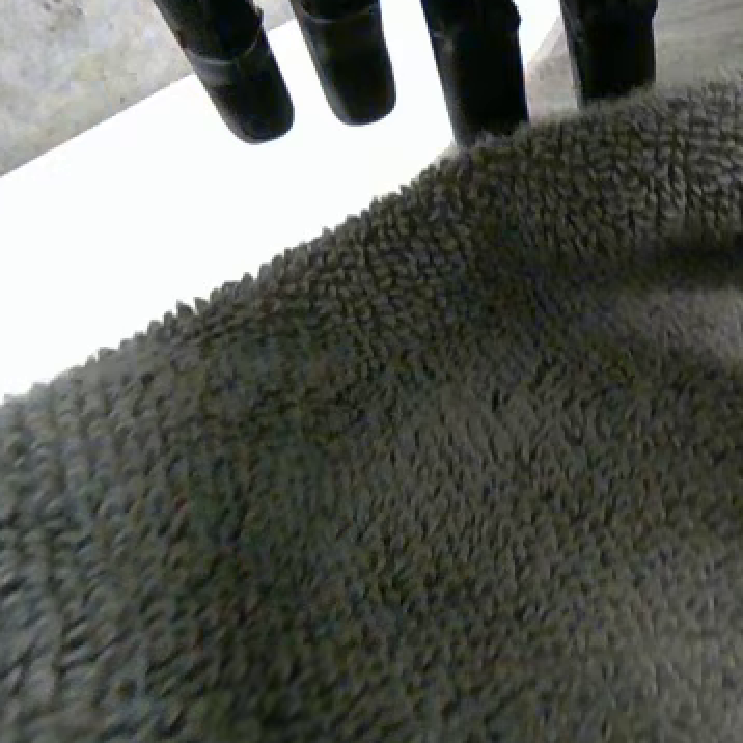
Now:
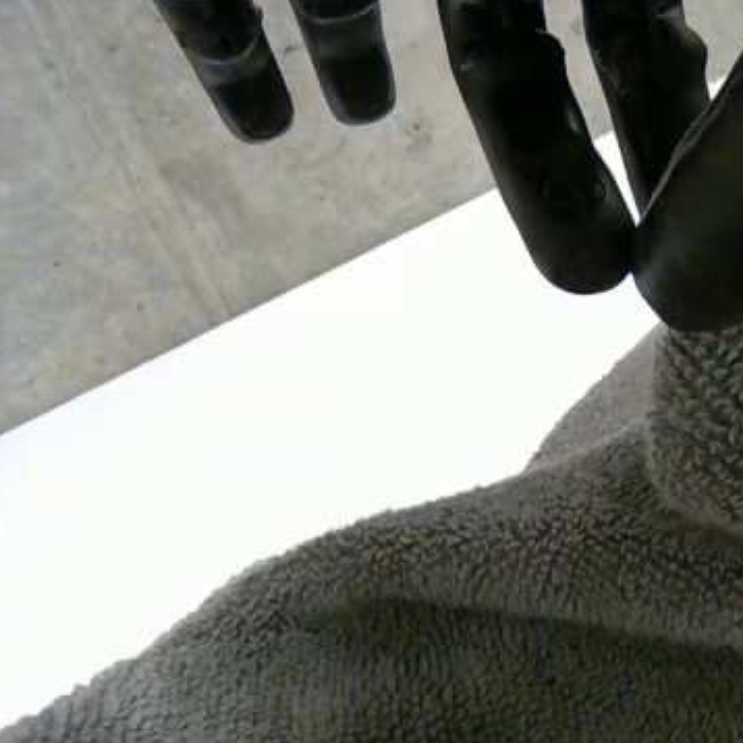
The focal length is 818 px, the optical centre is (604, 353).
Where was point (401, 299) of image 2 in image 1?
[79, 206]
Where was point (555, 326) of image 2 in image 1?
[304, 189]
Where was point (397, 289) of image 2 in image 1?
[71, 196]
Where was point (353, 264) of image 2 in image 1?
[1, 183]
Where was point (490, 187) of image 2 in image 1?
[178, 77]
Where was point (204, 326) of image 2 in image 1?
out of view
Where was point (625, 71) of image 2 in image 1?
moved
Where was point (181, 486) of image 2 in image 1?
out of view
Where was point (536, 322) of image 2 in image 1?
[277, 190]
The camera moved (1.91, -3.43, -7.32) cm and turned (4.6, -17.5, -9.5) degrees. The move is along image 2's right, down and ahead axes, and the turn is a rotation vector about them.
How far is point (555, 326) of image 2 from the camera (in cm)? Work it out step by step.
Match in image 1: (304, 189)
Lens distortion: small
Without the rotation = (304, 189) rotated by (-4.6, 17.5, 9.5) degrees = (591, 240)
Parallax in y = 240 − 326 = -86 px
Pixels from centre = 240 − 353 = -113 px
Depth = (focal length × move down − pixels from centre × move ahead) ÷ parallax = (818 × (-3.43) − (-113) × (-7.32)) ÷ (-86) = (-2805.74 − 827.16) ÷ (-86) = -3632.9 ÷ (-86) = 42.2 cm
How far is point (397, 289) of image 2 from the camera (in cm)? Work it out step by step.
Match in image 1: (71, 196)
Lens distortion: small
Without the rotation = (71, 196) rotated by (-4.6, 17.5, 9.5) degrees = (402, 224)
Parallax in y = 224 − 289 = -65 px
Pixels from centre = 224 − 353 = -129 px
Depth = (focal length × move down − pixels from centre × move ahead) ÷ parallax = (818 × (-3.43) − (-129) × (-7.32)) ÷ (-65) = (-2805.74 − 944.28) ÷ (-65) = -3750.02 ÷ (-65) = 57.7 cm
